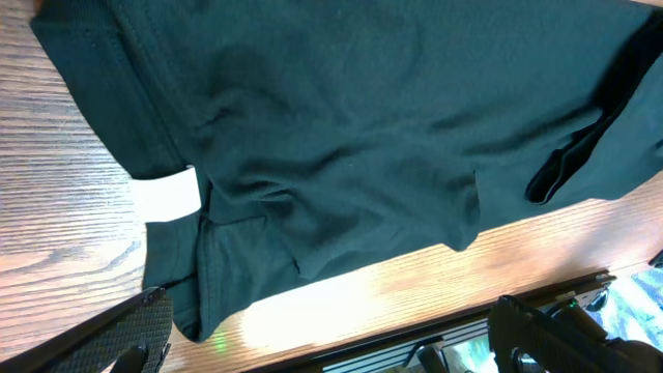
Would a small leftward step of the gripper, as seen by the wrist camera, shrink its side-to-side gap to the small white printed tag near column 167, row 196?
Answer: yes
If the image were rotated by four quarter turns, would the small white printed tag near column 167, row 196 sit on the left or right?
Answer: left
